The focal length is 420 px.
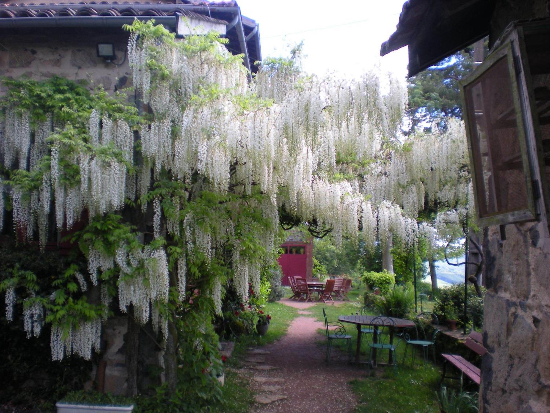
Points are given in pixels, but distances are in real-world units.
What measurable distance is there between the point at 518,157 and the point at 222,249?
10.5ft

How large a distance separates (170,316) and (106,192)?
4.09 ft

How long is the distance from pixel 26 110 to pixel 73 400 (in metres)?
2.64

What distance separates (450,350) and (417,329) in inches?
23.8

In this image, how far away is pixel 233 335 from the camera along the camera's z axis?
7.27m

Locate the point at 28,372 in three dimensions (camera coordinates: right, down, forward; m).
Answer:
(-2.21, 1.49, 3.76)

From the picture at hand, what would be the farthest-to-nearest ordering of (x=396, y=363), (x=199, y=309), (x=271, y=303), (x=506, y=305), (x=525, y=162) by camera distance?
1. (x=271, y=303)
2. (x=396, y=363)
3. (x=199, y=309)
4. (x=506, y=305)
5. (x=525, y=162)

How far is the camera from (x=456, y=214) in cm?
594

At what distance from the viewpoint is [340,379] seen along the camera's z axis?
5562mm

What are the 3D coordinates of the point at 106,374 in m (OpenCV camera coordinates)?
(-1.59, 1.58, 3.93)

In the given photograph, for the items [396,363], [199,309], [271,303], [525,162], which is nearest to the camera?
[525,162]

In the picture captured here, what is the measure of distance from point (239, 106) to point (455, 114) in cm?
1024

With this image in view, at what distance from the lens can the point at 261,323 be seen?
793 cm

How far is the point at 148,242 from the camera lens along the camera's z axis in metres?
4.05

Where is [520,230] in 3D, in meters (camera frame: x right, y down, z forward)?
(1.06, 0.10, 1.81)

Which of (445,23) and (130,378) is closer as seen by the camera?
(445,23)

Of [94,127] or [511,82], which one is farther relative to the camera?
[94,127]

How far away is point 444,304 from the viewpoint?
667 centimetres

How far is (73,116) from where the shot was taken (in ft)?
12.5

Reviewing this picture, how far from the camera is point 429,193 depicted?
5676mm

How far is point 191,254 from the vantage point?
369 cm

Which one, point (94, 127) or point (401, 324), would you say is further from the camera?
point (401, 324)

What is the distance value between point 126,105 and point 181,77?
0.63 m
